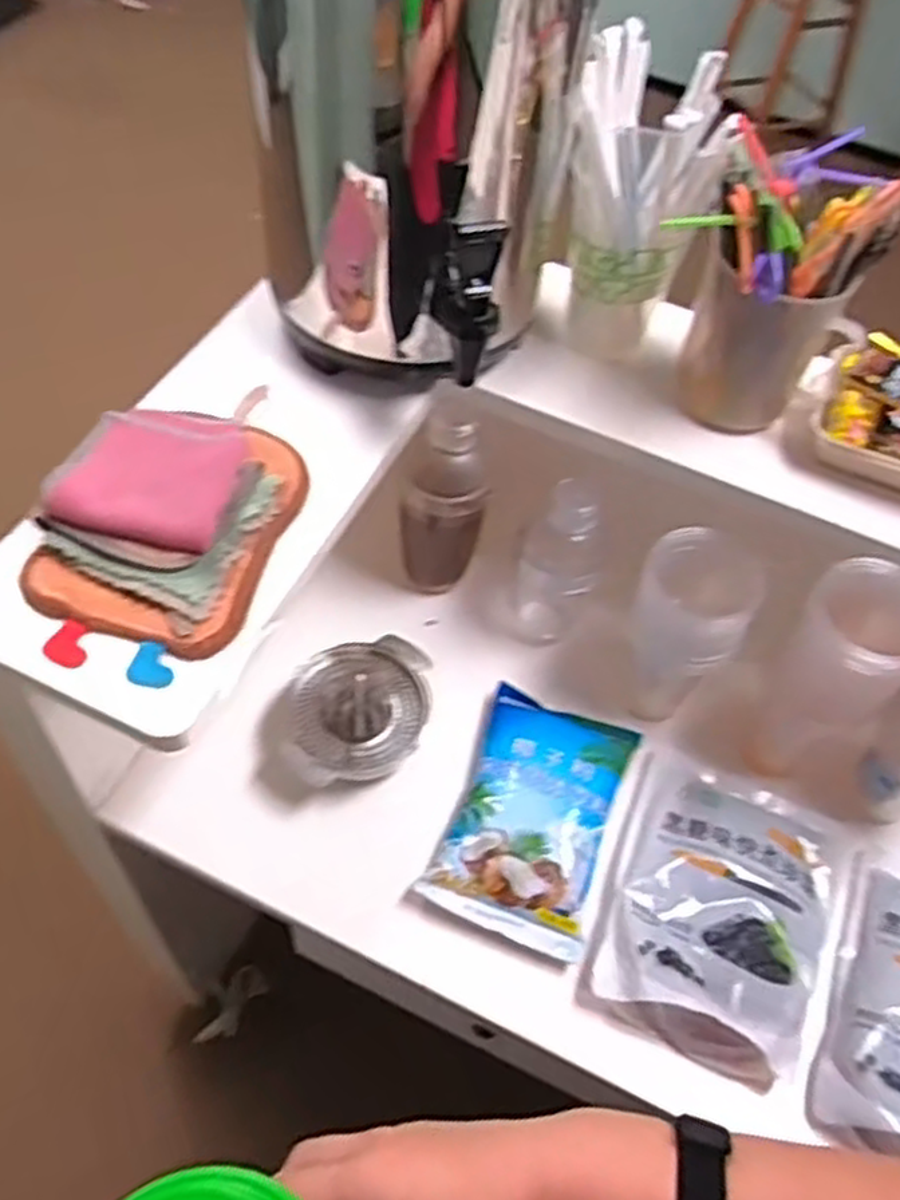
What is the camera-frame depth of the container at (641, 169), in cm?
78.1
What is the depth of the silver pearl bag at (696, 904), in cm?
80.4
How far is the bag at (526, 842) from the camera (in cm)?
83.4
